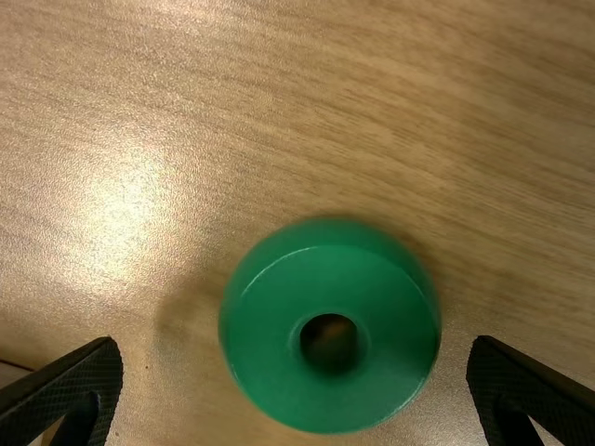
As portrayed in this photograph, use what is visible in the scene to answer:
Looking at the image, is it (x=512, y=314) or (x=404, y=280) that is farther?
(x=512, y=314)

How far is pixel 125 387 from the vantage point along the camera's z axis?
0.11 m

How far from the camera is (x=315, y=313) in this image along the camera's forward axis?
0.09 m

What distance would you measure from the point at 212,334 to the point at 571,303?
0.11 m

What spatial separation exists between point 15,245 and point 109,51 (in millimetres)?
63

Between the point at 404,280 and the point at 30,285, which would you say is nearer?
the point at 404,280

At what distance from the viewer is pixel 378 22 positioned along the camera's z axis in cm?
9.1

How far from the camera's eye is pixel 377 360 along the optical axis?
88mm

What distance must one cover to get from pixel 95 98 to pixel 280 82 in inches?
1.98

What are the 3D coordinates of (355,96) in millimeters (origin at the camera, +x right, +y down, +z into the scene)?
(17, -34, 95)

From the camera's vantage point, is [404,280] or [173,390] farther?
[173,390]

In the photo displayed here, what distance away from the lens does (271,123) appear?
0.10 metres

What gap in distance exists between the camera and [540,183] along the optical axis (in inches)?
3.85

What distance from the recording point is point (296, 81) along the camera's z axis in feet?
0.31

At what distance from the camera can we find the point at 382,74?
94 mm

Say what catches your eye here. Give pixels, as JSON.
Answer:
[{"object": "dark green ring", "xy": [271, 357]}]

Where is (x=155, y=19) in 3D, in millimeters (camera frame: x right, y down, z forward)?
(-35, -53, 93)

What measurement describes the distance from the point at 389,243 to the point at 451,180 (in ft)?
0.09
